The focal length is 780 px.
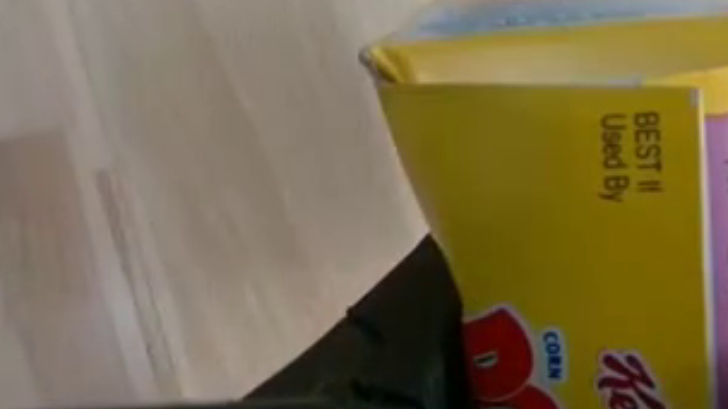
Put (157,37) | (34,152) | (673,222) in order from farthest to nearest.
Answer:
(34,152) → (157,37) → (673,222)

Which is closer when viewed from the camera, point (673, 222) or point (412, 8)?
point (673, 222)

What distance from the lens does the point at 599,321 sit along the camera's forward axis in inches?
2.66

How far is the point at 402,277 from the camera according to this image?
8.6 cm

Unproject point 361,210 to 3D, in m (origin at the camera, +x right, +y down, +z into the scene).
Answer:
(0.000, 0.001, 0.212)

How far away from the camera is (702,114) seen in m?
0.059

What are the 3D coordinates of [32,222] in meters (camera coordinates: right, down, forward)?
(-0.130, 0.006, 0.343)

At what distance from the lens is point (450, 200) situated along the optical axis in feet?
0.228

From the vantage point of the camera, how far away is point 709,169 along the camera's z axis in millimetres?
60

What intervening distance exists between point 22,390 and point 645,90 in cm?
34.2

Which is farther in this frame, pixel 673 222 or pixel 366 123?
pixel 366 123

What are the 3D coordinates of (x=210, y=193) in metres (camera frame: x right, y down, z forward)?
(-0.037, -0.003, 0.206)

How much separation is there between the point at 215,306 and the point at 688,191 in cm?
16.4

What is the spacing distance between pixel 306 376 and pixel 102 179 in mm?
297

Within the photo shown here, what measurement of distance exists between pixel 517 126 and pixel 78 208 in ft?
1.010

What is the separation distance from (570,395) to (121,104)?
156 millimetres

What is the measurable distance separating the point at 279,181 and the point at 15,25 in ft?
0.593

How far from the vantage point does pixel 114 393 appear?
358 mm

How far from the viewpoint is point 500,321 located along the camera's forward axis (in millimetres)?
71

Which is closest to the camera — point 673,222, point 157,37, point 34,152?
point 673,222

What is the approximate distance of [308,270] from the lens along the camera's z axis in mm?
212

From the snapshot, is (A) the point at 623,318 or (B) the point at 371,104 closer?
(A) the point at 623,318

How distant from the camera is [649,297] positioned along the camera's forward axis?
6.5 cm
